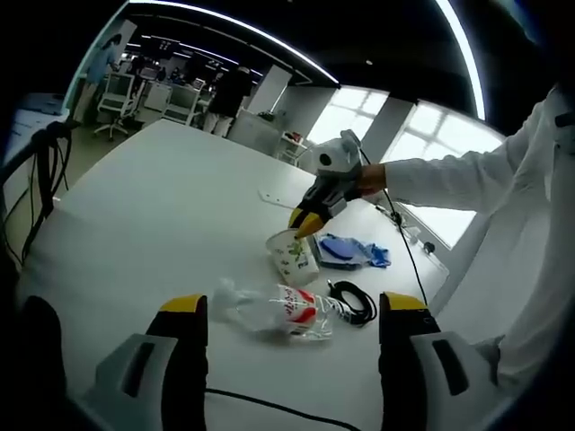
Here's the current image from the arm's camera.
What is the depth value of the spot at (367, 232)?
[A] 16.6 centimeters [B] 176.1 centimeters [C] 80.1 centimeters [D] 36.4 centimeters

C

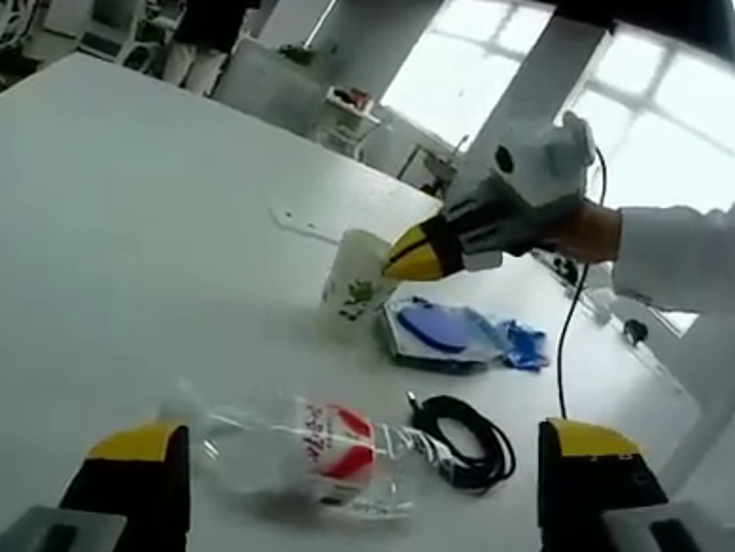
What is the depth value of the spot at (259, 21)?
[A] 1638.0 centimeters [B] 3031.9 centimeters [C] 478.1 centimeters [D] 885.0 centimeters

C

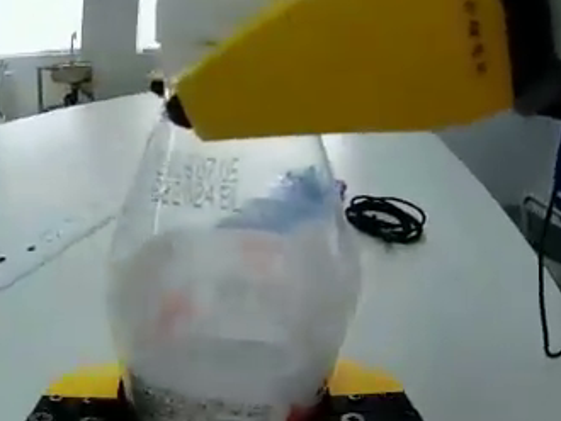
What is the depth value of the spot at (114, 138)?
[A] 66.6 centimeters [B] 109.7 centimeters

A

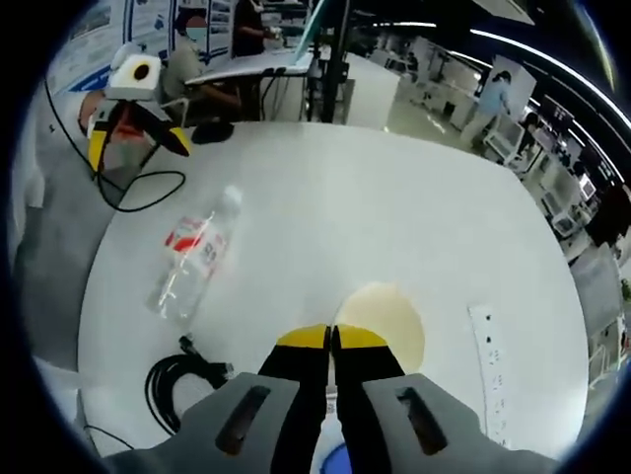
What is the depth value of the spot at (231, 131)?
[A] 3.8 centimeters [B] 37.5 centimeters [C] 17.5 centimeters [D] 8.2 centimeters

B

